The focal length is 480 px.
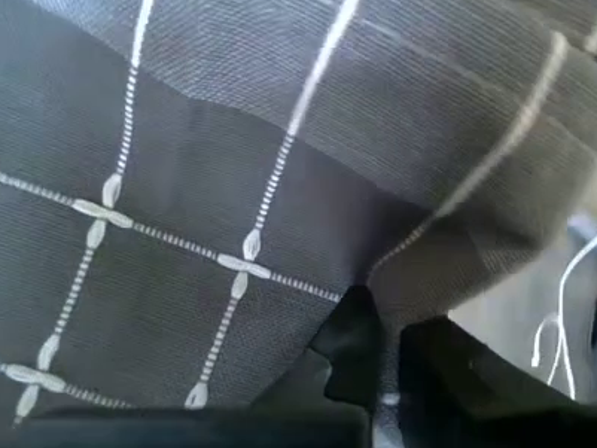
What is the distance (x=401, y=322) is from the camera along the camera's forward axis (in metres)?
0.086

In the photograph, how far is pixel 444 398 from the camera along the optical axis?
6.3cm

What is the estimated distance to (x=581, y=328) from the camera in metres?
2.148

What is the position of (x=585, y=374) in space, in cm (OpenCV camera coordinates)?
(135.5, 70.9, 217.5)

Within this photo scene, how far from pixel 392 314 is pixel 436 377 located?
0.080ft

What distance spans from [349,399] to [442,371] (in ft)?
0.051

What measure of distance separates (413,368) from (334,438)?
4.6 centimetres

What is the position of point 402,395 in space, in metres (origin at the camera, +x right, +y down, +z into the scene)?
(0.018, 0.030, 0.083)

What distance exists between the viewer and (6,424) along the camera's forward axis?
132 millimetres

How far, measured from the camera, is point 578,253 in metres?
2.123

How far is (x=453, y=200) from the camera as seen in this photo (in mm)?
121

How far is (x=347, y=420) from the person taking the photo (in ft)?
0.116

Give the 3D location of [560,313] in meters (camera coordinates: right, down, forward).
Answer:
(1.137, 0.388, 2.018)

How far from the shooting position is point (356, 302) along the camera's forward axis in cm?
9.2

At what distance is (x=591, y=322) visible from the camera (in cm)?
221.4
